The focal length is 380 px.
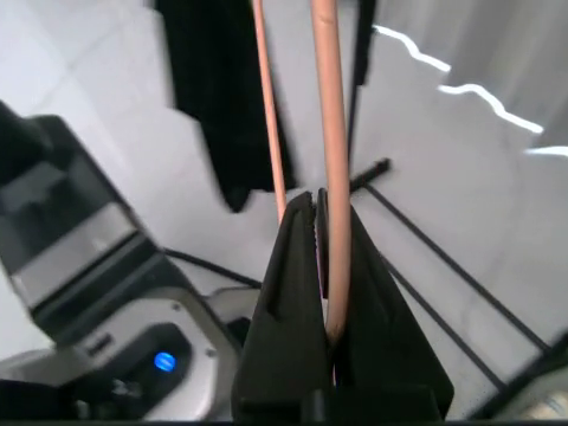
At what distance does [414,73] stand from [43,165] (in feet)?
4.770

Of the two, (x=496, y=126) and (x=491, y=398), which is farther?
(x=496, y=126)

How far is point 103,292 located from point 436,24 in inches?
60.55

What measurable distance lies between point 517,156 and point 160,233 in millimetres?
1237

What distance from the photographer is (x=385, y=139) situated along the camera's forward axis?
4.612 ft

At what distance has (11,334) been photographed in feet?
3.547

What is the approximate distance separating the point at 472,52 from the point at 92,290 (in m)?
1.477

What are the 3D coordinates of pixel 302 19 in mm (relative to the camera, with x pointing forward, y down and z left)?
(1776, -902, -85)

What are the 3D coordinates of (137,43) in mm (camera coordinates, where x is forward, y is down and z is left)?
(1712, -766, 659)

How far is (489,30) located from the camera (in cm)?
130.1

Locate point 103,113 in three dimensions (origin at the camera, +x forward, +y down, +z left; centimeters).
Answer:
(151.8, -39.9, 72.1)

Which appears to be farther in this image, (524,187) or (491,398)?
(524,187)

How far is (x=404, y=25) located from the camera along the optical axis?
63.95 inches

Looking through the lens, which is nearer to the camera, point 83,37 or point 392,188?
point 392,188

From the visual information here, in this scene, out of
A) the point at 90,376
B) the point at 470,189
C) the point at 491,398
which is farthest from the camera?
the point at 470,189

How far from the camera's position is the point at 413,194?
4.192ft

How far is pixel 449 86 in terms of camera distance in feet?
4.909

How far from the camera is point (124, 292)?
416mm

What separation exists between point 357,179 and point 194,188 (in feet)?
1.816

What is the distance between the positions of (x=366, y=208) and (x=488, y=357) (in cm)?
54.4

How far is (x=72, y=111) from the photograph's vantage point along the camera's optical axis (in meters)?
1.539

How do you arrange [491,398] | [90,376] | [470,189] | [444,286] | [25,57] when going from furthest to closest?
[25,57], [470,189], [444,286], [491,398], [90,376]

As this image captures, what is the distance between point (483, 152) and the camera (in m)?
1.339
